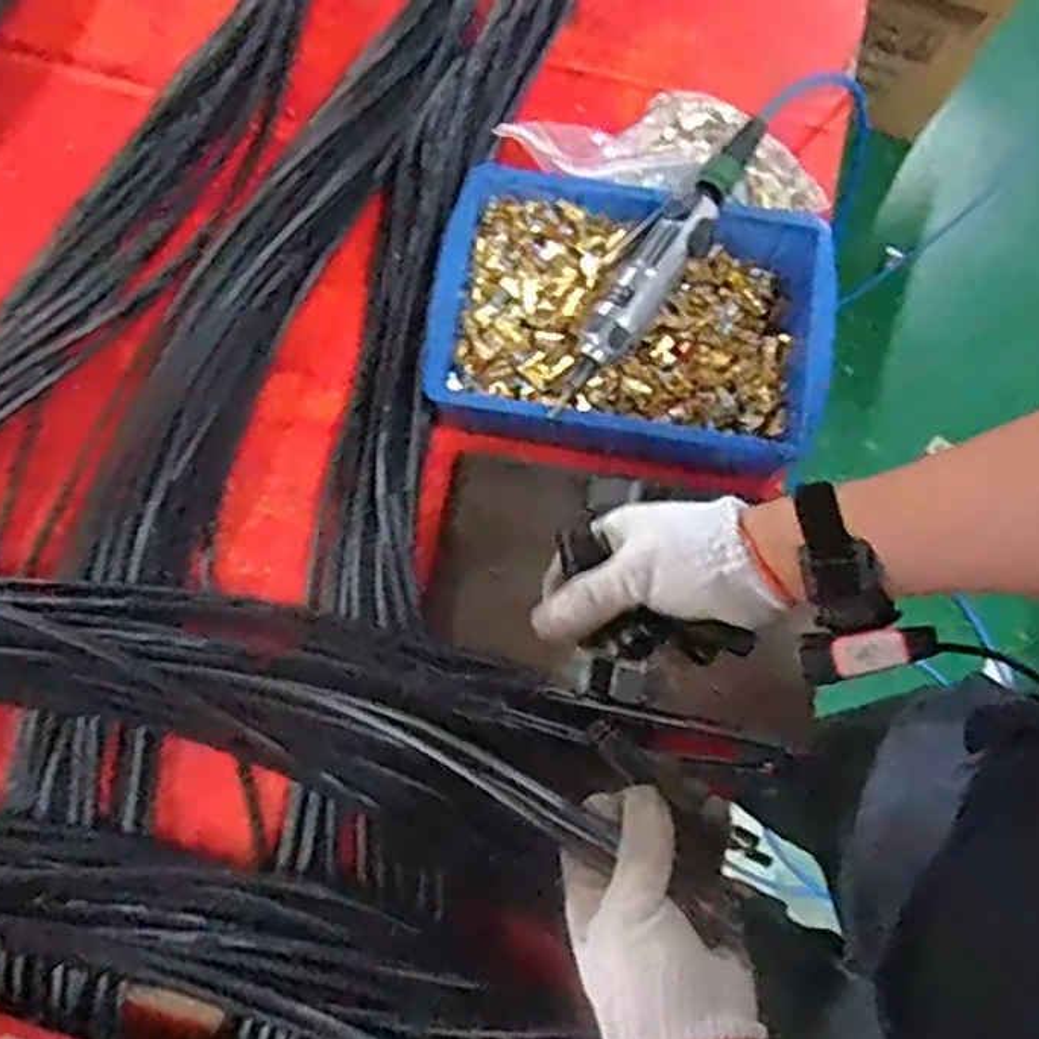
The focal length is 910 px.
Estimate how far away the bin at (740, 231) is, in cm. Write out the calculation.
Edge pixels: (431, 289), (834, 356)
Physical size across the view ≈ 32.8 cm
Size in pixels = √((834 - 431)² + (356 - 289)²) = 409 px
Distance = focal length · physical size / size in pixels = 910 · 32.8 / 409 = 73.0 cm
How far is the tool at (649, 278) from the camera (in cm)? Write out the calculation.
Edge pixels: (763, 116), (557, 400)
Physical size across the view ≈ 26.9 cm
Size in pixels = √((763 - 557)² + (400 - 116)²) = 351 px
Distance = focal length · physical size / size in pixels = 910 · 26.9 / 351 = 69.7 cm
